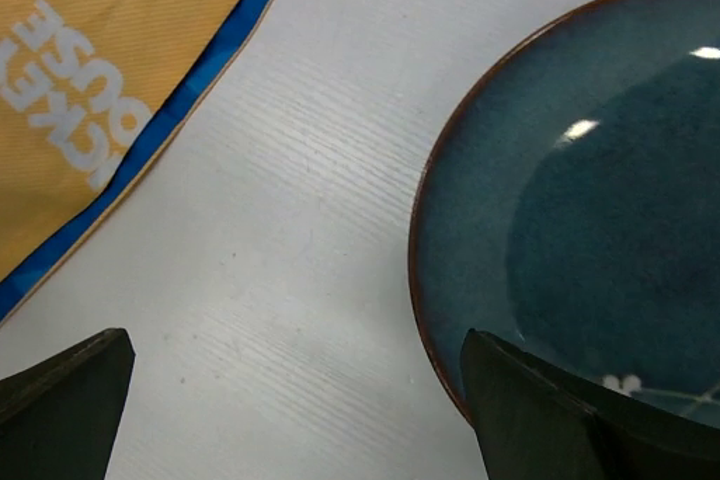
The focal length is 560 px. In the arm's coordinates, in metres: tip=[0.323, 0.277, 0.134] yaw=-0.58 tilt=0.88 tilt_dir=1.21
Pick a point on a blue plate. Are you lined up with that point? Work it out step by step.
Blue plate: pixel (607, 209)
Where the gripper would land if lowered straight down: (361, 306)
Offset right in the image: about 0.106 m
Offset up in the image: about 0.043 m
Image right, in the arm's axes = (cos(yaw), sin(yaw)) = (cos(-0.58), sin(-0.58)) = (0.836, -0.548)
Image up, in the arm's axes = (-sin(yaw), cos(yaw)) = (0.548, 0.836)
Move = offset right * image right + offset up * image up = 0.106 * (0.836, -0.548) + 0.043 * (0.548, 0.836) = (0.112, -0.022) m
Target = tip + move = (0.323, 0.277) + (0.112, -0.022) = (0.435, 0.255) m
Length of the move = sqrt(0.112^2 + (-0.022)^2) = 0.114 m
Lined up (within 0.02 m)? 0.114 >= 0.02, so no
